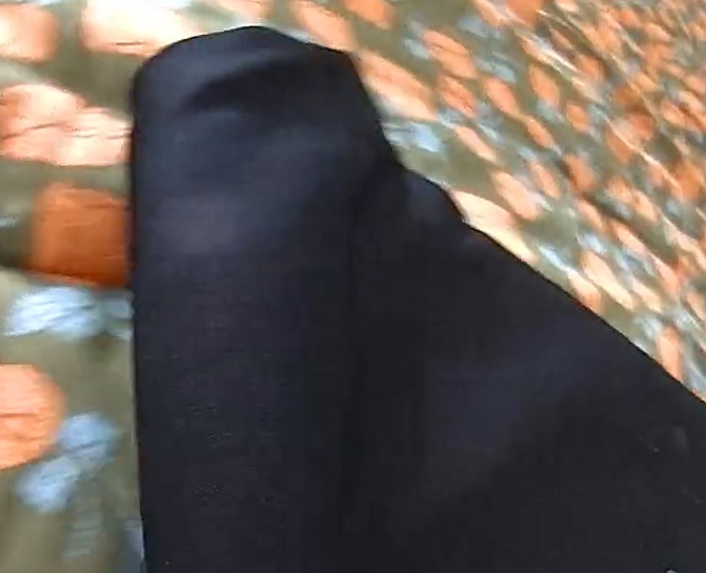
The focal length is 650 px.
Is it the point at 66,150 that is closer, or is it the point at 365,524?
the point at 365,524

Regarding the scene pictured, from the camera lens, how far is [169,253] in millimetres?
106

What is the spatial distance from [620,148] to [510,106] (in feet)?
0.582

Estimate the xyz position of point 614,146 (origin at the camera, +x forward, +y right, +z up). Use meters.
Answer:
(0.548, 0.236, 0.136)

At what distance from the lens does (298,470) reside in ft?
0.317

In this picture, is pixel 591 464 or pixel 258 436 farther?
pixel 591 464

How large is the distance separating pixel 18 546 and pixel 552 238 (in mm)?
336

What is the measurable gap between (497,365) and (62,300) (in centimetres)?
12.5

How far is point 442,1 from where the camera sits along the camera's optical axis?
0.422 metres

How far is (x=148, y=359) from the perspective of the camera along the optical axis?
100mm

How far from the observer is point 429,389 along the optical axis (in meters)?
0.177

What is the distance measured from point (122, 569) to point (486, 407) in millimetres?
112

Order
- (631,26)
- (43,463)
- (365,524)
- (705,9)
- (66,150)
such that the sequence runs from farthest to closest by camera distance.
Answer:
1. (705,9)
2. (631,26)
3. (66,150)
4. (365,524)
5. (43,463)

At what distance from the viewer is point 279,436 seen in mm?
97

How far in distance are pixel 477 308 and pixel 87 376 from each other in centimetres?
11.5

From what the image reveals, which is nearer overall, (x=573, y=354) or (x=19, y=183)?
(x=19, y=183)

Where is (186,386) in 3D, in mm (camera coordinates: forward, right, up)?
(96, -25, -15)

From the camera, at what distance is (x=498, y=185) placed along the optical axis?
1.192 ft

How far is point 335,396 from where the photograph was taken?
10.9cm

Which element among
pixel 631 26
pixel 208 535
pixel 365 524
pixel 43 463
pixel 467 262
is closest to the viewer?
pixel 208 535

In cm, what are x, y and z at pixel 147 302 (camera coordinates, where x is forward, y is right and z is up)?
(10.4, -3.4, -0.2)

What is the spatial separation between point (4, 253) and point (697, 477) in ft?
0.943

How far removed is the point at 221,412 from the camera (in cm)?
9.5
